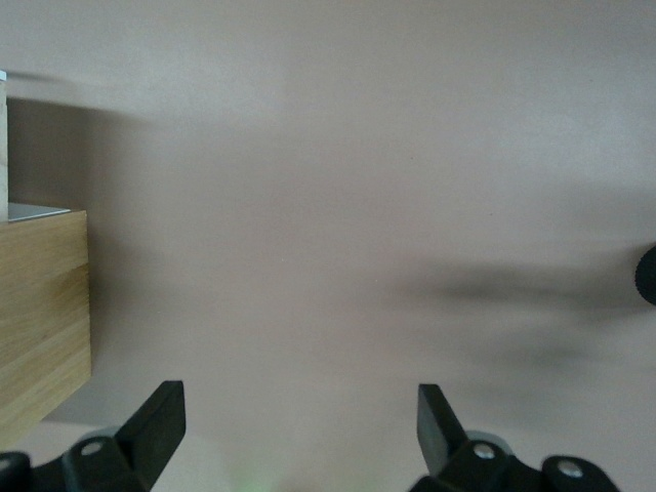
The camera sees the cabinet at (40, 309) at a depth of 47.2 centimetres.
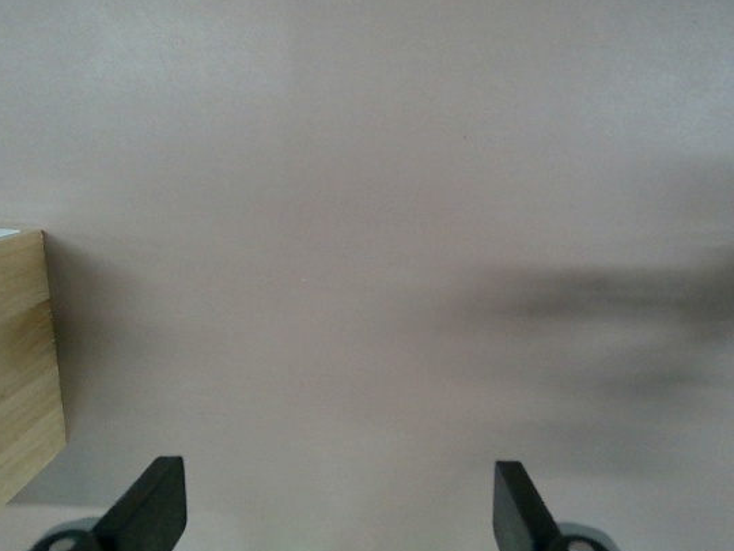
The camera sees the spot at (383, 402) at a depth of 58.1 centimetres.
